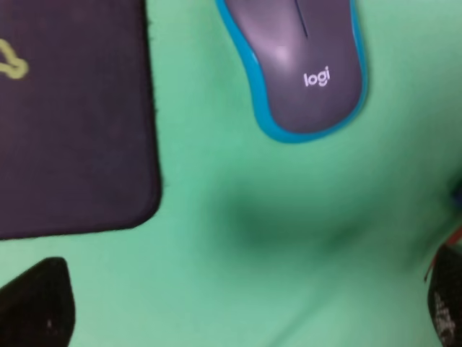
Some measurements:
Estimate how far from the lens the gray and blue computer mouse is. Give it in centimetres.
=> approx. 17.5 centimetres
